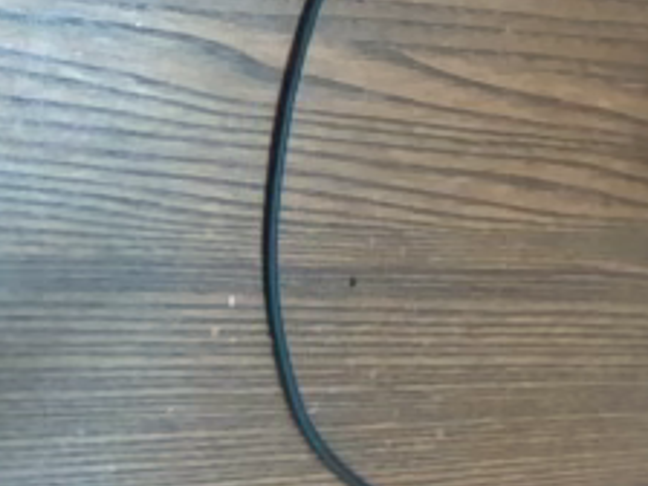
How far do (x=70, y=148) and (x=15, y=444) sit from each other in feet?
0.280

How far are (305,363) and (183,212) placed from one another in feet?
0.216

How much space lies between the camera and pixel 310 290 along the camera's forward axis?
0.308 metres

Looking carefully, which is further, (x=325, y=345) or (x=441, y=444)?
(x=441, y=444)

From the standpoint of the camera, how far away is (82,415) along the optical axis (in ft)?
0.903

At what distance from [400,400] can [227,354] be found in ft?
0.228

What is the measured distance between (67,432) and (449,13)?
0.610ft

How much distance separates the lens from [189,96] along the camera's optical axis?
0.282m

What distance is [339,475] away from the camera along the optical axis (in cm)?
32.0

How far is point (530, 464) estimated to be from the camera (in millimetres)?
363

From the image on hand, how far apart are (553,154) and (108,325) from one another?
0.178 m

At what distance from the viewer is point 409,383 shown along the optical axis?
331 millimetres

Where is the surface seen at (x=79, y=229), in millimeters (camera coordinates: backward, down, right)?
(-270, -4, -70)

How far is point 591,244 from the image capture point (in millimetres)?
367

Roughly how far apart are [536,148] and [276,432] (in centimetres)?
14.1

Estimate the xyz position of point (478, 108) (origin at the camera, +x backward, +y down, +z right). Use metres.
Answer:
(-0.334, -0.048, 0.055)

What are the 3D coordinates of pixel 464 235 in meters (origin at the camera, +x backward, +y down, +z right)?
(-0.337, -0.002, 0.050)

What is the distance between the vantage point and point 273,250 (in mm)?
299

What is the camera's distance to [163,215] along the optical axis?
0.282 meters
